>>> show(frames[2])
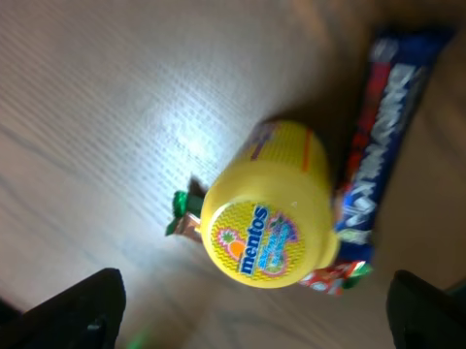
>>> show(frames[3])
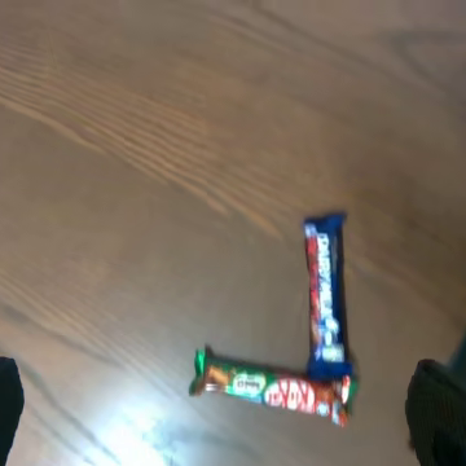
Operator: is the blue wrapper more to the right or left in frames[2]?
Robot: Right.
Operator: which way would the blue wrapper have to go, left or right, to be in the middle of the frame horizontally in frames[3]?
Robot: Left.
